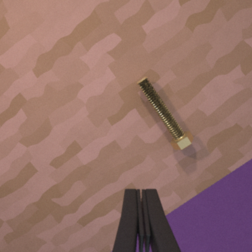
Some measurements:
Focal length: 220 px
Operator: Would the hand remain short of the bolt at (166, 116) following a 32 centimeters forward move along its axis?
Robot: nope
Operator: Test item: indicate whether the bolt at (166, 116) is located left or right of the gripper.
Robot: right
